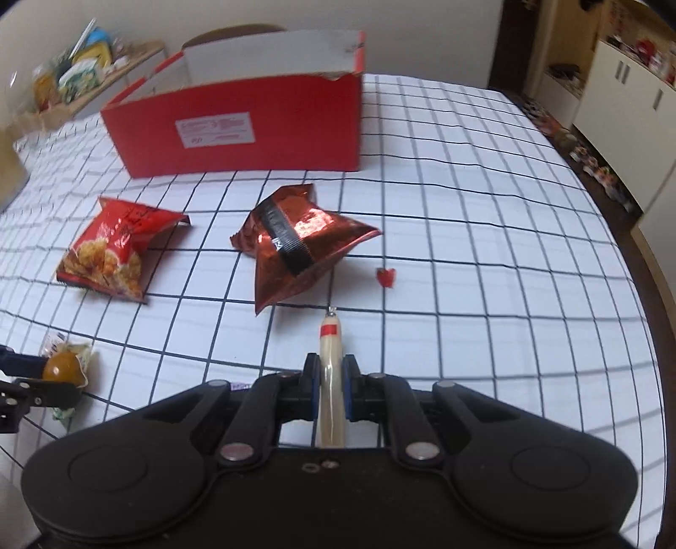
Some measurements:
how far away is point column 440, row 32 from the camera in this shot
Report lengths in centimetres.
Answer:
Roughly 81.4 centimetres
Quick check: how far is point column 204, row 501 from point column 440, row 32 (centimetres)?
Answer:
Roughly 131.1 centimetres
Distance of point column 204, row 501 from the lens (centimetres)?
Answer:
Roughly 4.1 centimetres
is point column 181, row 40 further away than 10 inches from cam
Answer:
Yep
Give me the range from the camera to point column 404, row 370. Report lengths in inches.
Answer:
Roughly 7.5 inches
